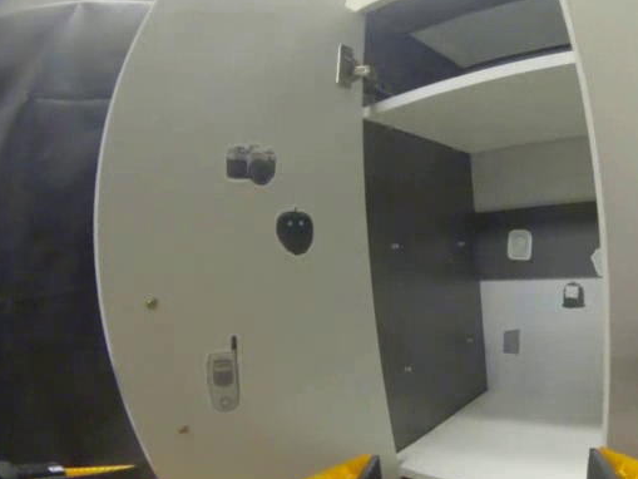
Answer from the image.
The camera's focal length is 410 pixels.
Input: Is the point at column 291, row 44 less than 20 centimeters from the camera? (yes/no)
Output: No
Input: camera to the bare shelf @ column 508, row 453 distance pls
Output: 35.6 centimeters
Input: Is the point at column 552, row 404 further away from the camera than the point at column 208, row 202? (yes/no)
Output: Yes
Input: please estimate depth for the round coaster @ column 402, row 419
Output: I'd need a view that shows the round coaster, and this one doesn't.
